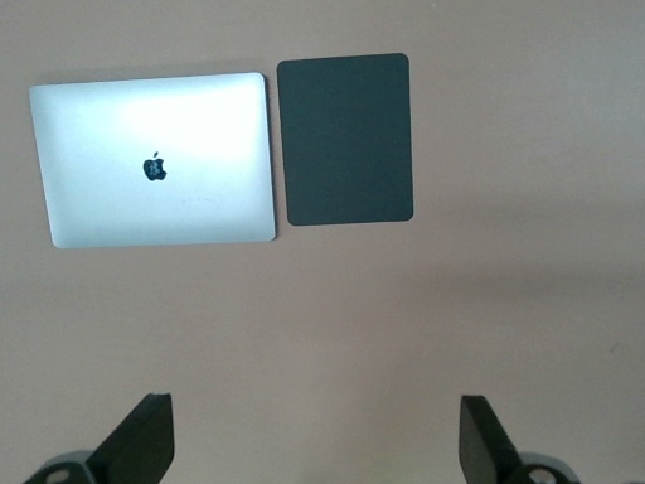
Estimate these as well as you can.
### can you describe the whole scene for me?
a closed silver laptop with an apple logo sits on a plain beige surface, with a dark rectangular pad right beside it. two black gripper fingers poke in from the bottom edge, and the rest of the surface is mostly empty.

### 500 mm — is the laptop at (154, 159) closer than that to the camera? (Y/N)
N.

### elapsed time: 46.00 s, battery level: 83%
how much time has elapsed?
46.00 s have elapsed.

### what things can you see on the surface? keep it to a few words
a silver laptop and a dark mouse pad

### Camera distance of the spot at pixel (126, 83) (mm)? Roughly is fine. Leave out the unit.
622

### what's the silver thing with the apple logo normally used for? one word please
computing

